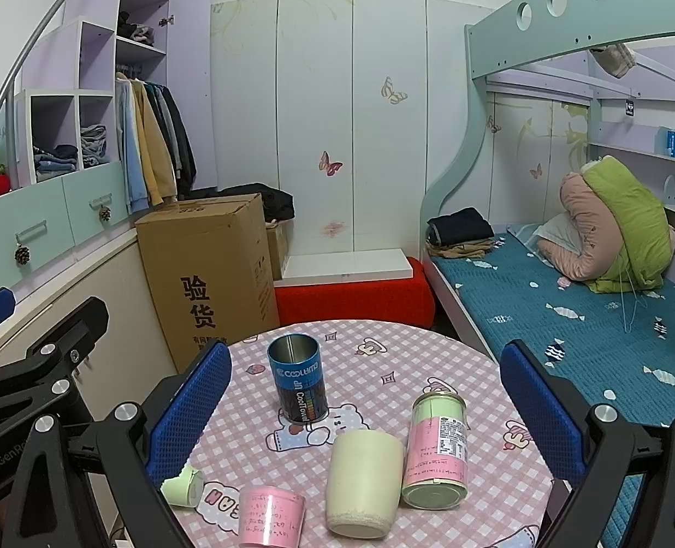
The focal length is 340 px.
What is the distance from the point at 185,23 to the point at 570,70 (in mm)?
2248

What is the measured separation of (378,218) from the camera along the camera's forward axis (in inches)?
72.44

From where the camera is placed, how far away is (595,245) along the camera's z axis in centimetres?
113.7

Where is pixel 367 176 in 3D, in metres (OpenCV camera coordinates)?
(0.156, -0.521, 1.743)

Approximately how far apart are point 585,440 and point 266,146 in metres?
1.808

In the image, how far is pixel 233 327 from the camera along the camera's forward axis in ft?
4.144

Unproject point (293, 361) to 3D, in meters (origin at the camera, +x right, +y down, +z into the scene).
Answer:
(-0.058, 0.115, 0.430)

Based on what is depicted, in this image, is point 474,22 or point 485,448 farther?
point 474,22

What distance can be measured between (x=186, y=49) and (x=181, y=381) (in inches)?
74.38

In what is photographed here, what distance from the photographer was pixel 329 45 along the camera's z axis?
4.743ft

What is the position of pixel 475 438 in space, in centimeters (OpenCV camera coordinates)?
(17.4, 21.8, 37.6)

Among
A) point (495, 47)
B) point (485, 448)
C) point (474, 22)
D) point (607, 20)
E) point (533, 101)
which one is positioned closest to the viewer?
point (485, 448)

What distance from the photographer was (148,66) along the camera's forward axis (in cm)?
135.5

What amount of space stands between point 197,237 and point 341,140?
94.6 cm

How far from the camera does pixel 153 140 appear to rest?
3.953 ft

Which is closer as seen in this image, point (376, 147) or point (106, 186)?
point (106, 186)

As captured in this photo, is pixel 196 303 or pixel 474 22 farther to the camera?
pixel 474 22

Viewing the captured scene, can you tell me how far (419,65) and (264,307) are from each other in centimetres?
142.4

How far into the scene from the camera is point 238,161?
1.690 m

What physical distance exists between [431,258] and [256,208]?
2.992 ft

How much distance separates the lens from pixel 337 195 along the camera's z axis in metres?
1.784

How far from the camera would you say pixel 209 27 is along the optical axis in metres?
1.313

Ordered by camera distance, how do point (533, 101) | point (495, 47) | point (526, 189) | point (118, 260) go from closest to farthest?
point (118, 260) → point (495, 47) → point (533, 101) → point (526, 189)
